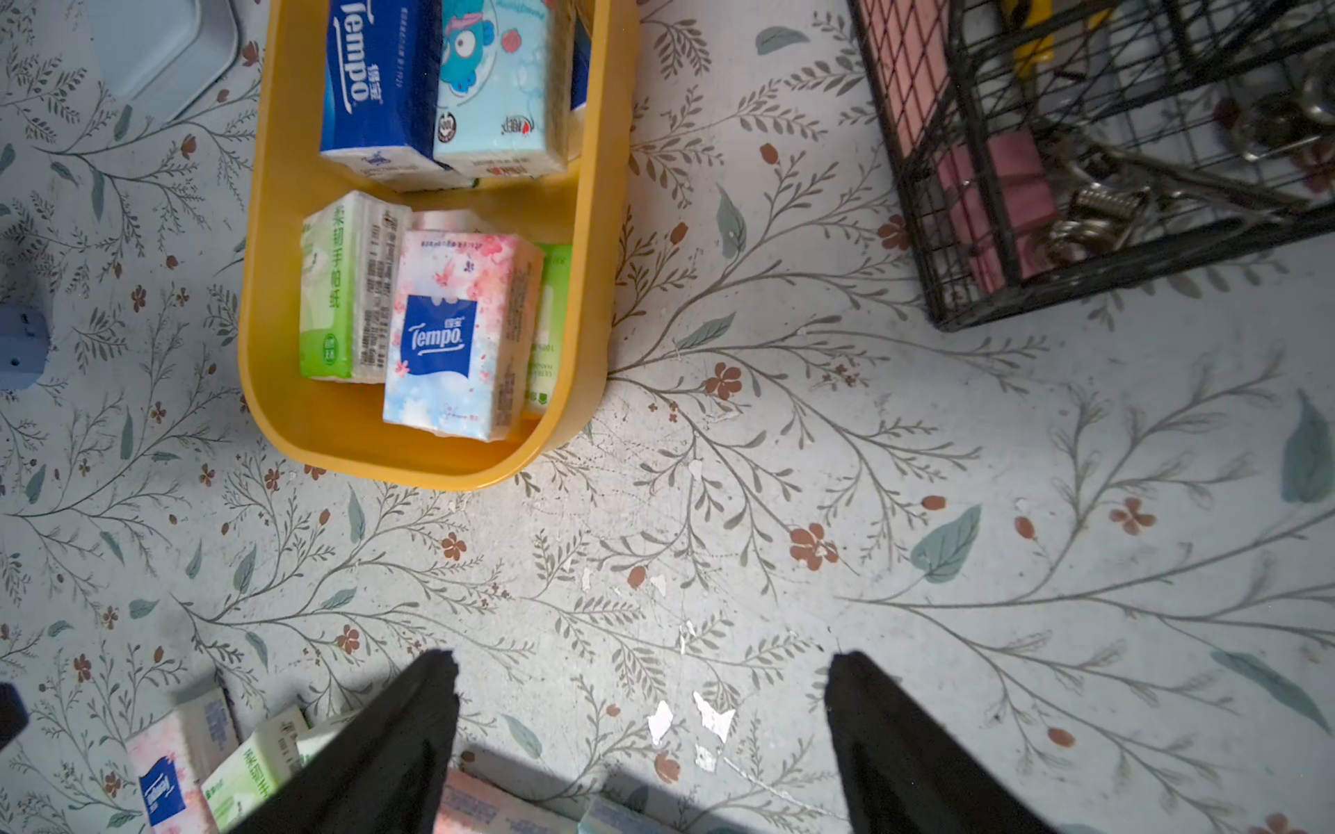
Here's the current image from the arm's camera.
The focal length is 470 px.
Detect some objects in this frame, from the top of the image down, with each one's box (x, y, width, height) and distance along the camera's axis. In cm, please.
blue tissue pack: [321, 0, 153, 192]; 19.4 cm
white plastic container: [84, 0, 155, 121]; 29.5 cm
light blue tissue pack: [433, 0, 141, 177]; 18.3 cm
blue tissue pack: [567, 15, 25, 146]; 20.4 cm
green tissue pack: [299, 191, 113, 193]; 19.3 cm
pink floral tissue pack: [383, 230, 161, 211]; 17.9 cm
green tissue pack: [525, 245, 47, 172]; 20.1 cm
pink floral tissue pack: [126, 688, 112, 146]; 26.6 cm
green tissue pack: [202, 705, 105, 129]; 24.5 cm

